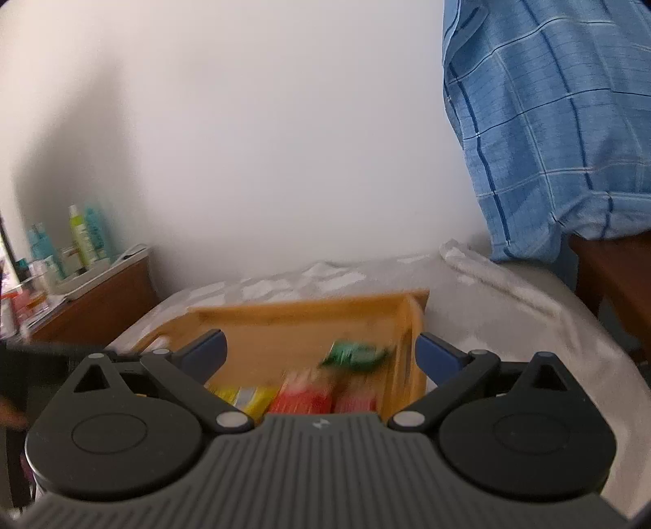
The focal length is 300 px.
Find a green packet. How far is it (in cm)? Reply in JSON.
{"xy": [351, 355], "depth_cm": 26.5}
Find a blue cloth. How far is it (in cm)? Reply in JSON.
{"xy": [548, 83], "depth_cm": 29.5}
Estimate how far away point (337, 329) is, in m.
0.353
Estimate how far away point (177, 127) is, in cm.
61.7
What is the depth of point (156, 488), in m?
0.034
